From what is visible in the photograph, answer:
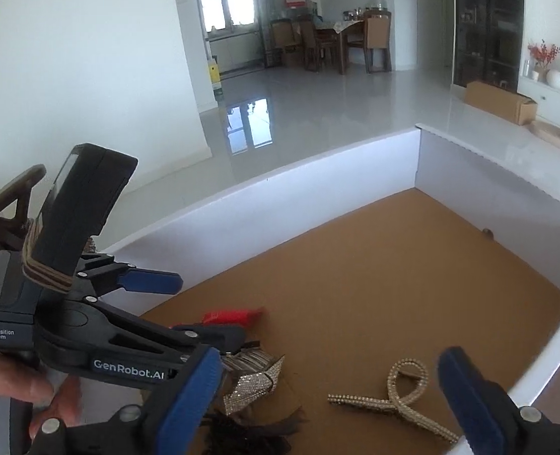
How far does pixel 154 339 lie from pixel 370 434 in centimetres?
16.4

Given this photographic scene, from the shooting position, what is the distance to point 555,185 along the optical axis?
1253 mm

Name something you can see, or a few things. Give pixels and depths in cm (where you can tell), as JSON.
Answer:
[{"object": "sparkly clip", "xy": [251, 385], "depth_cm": 19.4}, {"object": "pearl clip", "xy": [397, 398], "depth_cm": 18.9}, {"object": "red packet", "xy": [231, 317]}]

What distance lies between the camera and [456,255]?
12.10 inches

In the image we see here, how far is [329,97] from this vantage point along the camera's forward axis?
284.9 centimetres

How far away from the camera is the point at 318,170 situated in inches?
13.27

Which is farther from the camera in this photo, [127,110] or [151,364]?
[127,110]

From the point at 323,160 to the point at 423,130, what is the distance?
159 mm

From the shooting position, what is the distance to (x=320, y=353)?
0.810ft

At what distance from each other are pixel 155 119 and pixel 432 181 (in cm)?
165.4

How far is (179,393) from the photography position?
79 millimetres

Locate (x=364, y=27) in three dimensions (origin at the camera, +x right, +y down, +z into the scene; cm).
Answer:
(94.7, -260.5, 326.0)

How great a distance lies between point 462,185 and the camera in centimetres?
34.9

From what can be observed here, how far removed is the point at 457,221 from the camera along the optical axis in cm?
35.3

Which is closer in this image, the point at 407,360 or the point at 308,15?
the point at 407,360

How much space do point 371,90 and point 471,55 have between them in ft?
3.82

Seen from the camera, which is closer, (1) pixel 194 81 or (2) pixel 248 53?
(1) pixel 194 81

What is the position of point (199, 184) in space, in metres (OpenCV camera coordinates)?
(-0.480, -0.258, 1.793)
